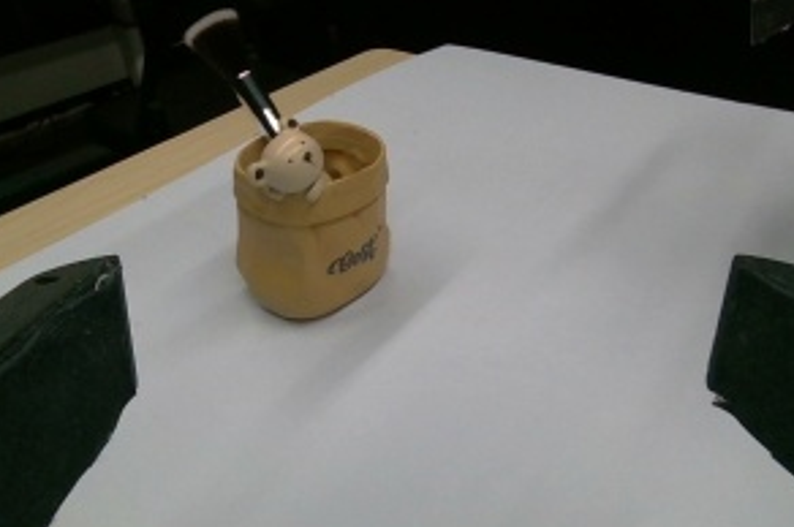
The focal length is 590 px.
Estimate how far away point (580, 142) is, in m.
0.462
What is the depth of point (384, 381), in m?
0.279
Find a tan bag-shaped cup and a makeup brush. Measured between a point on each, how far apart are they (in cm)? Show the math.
Tan bag-shaped cup: at (311, 243), depth ≈ 28.1 cm
Makeup brush: at (213, 36), depth ≈ 28.5 cm
Offset across the image ≈ 11.2 cm
Depth offset = 28.5 - 28.1 = 0.4 cm
Total distance = √(offset across the image² + depth offset²) = √(11.2² + 0.4²) = 11.2 cm
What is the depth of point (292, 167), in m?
0.250
